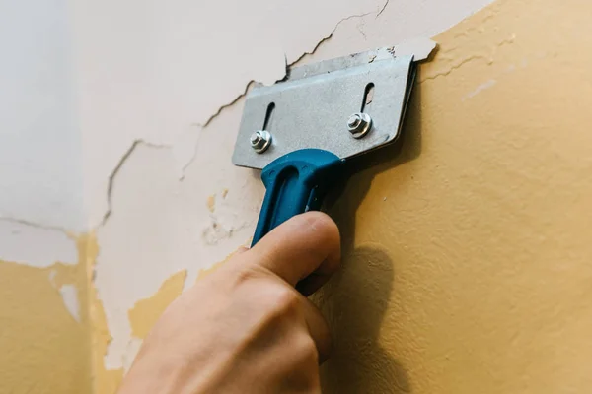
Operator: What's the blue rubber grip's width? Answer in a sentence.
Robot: To fit around the blue rubber grip, the fingers should spread 31 millimeters.
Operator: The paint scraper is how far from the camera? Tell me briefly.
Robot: The depth of the paint scraper is 404 millimeters.
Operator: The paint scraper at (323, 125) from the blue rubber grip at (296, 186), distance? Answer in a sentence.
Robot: The straight-line distance between the paint scraper at (323, 125) and the blue rubber grip at (296, 186) is 34 millimeters.
